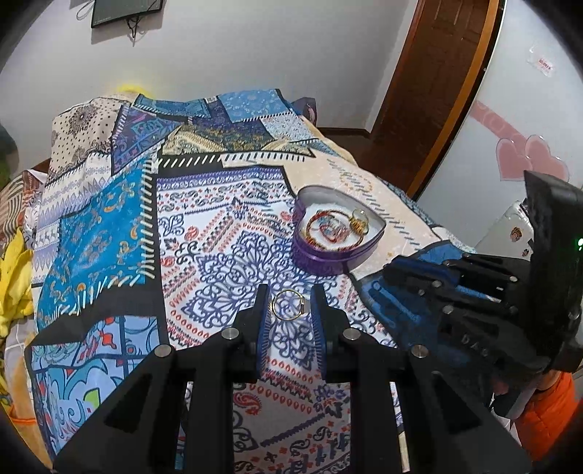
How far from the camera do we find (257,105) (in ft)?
2.020

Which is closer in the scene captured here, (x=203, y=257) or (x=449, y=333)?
(x=449, y=333)

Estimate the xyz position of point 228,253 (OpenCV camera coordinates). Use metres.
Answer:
(-0.059, 0.017, 0.202)

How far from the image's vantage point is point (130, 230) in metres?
0.182

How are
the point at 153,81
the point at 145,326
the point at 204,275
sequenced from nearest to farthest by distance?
the point at 145,326, the point at 204,275, the point at 153,81

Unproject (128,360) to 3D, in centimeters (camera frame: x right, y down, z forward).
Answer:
(-10.2, 7.8, 9.5)

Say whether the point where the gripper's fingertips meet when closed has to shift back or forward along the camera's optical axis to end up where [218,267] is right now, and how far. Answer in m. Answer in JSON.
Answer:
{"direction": "forward", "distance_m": 0.059}

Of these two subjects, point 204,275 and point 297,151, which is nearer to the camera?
point 204,275

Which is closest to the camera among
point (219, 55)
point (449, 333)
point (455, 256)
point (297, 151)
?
point (449, 333)

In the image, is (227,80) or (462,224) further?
(227,80)

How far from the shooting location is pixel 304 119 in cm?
64.7

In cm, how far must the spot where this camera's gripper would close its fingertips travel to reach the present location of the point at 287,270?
7.2

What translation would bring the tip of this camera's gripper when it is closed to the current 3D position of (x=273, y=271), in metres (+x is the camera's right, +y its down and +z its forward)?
(-0.016, -0.002, 0.069)

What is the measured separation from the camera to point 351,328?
0.081m

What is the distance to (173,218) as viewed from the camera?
21.0cm

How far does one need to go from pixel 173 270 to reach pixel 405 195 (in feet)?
1.199

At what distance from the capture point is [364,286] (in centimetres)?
20.0

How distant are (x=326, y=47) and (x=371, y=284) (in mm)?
1700

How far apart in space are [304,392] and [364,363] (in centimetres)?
8.9

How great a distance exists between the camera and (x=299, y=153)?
342 millimetres

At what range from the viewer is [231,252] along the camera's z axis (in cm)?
20.4

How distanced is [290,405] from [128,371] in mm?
103

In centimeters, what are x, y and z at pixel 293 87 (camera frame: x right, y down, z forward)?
(1.0, -105.5, 135.8)

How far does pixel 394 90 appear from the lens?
156.7 centimetres

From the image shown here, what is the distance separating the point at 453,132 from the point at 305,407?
1.252 meters

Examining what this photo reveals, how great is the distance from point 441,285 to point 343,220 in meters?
0.127

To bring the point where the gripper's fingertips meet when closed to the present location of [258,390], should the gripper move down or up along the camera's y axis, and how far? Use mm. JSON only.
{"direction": "down", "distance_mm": 60}
